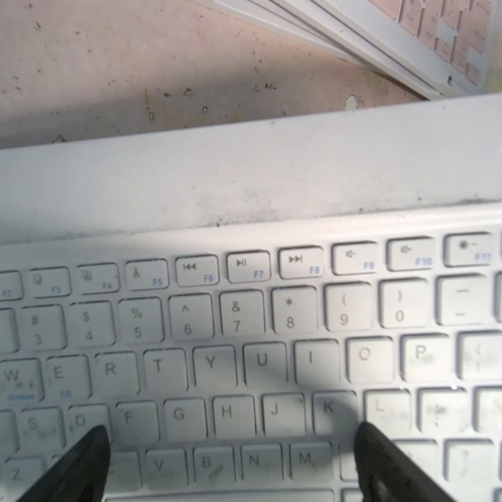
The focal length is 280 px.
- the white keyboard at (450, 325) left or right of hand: right
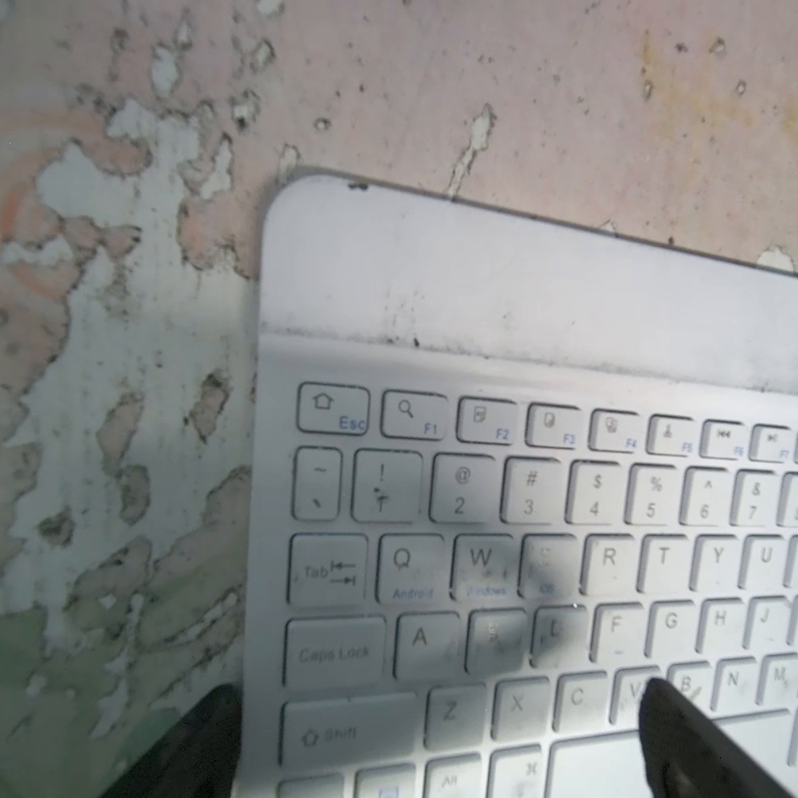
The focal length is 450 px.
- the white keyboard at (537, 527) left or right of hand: right
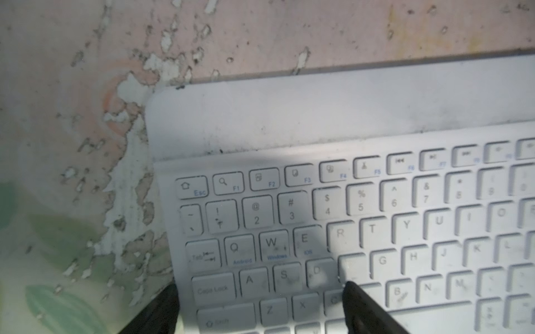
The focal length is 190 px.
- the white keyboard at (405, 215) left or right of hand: right
